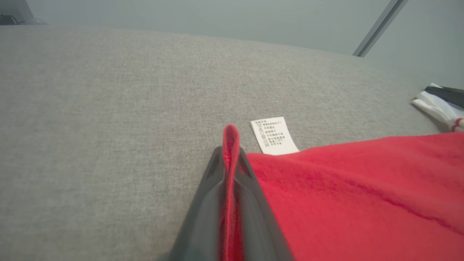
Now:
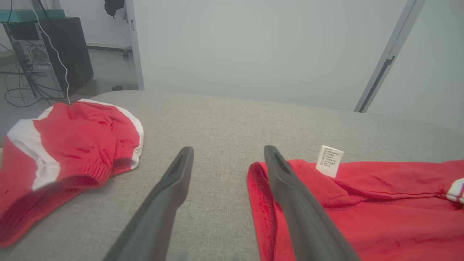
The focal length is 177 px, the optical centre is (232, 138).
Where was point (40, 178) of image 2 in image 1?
out of view
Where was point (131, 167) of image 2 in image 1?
out of view
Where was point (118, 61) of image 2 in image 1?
out of view
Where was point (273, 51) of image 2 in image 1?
out of view
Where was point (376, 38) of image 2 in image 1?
out of view
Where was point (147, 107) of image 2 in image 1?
out of view
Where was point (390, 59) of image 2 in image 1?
out of view
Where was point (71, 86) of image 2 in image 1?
out of view
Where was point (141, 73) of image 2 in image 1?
out of view
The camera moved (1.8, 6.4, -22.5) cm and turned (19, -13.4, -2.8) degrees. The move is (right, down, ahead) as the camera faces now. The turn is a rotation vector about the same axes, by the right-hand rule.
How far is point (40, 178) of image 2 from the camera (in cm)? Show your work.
In image 1: out of view, so can't triangulate
Depth ≈ 15.9 cm
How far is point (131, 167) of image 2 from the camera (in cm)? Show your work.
In image 1: out of view, so can't triangulate
Depth ≈ 22.1 cm
